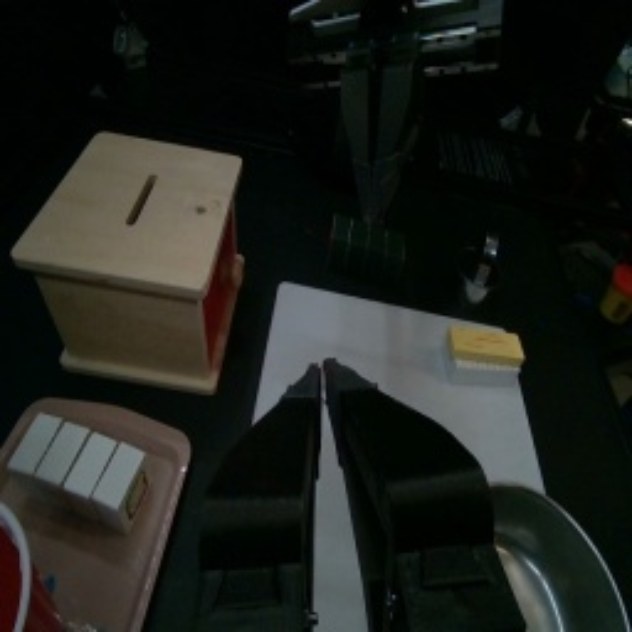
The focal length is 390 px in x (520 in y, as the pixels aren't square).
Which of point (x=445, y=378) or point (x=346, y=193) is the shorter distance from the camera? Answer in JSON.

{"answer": "point (x=445, y=378)"}

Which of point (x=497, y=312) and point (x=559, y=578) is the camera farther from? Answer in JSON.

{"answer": "point (x=497, y=312)"}

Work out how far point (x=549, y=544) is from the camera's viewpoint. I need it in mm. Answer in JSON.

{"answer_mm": 301}

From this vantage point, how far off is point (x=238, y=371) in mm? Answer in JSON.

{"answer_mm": 394}

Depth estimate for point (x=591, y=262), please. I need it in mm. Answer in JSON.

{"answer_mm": 703}

